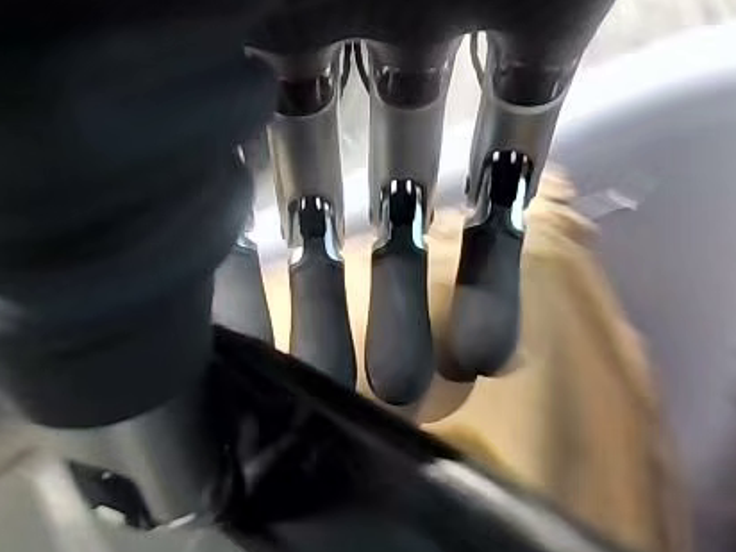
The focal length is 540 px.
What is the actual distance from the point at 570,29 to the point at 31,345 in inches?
3.19

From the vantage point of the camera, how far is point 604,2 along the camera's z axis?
0.076 m

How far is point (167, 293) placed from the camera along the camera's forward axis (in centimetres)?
6.0

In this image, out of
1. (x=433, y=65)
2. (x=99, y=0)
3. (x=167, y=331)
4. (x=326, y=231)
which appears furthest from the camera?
(x=326, y=231)

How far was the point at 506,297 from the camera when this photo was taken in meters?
0.122

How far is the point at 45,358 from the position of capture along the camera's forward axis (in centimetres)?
5.7

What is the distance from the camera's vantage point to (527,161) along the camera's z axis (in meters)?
0.121

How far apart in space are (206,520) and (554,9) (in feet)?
0.297

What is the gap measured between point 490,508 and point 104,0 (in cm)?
6.9

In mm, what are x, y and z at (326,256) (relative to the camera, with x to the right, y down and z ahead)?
(-11, -5, 134)

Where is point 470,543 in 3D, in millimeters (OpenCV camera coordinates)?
(14, 36, 71)

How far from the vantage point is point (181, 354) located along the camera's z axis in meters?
0.067

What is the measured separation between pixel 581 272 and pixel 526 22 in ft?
0.429

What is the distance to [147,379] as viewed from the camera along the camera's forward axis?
0.213 ft

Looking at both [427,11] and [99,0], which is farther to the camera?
[427,11]

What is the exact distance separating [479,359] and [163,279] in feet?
0.265

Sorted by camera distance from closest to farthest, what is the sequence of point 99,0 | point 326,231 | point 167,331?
point 99,0 < point 167,331 < point 326,231

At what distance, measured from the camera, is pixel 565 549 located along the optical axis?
66 millimetres

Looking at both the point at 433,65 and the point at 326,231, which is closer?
the point at 433,65

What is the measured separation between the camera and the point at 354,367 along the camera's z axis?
12.1cm

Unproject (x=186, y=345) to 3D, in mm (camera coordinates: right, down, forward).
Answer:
(-23, 9, 67)

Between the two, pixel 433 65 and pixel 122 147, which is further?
pixel 433 65
